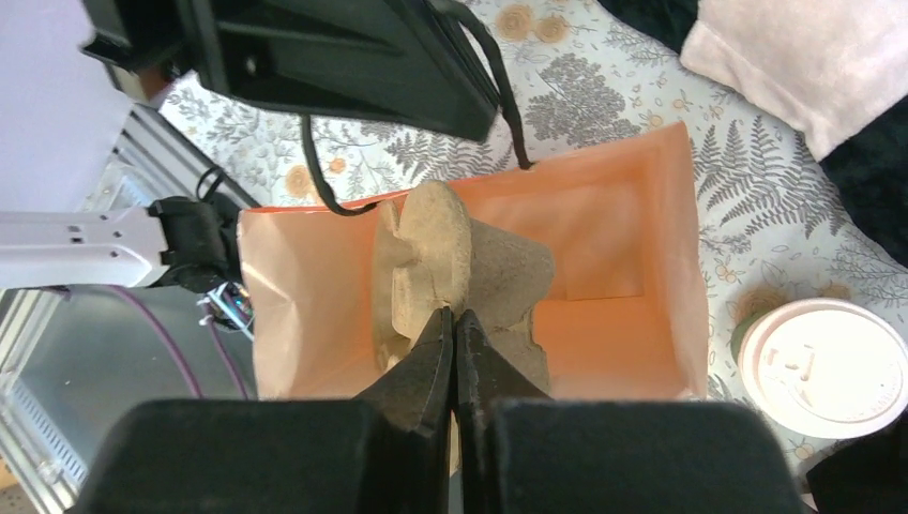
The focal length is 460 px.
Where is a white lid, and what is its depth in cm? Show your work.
Position in the image: (823, 353)
Edge pixels: (823, 299), (823, 437)
Span in the image = 437 - 299 = 138 px
Physical span ≈ 8.7 cm
Distance from the camera = focal length × physical span / span in the image = 460 × 8.7 / 138 = 29.0 cm
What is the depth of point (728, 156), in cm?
41.4
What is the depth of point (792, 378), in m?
0.293
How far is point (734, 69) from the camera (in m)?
0.370
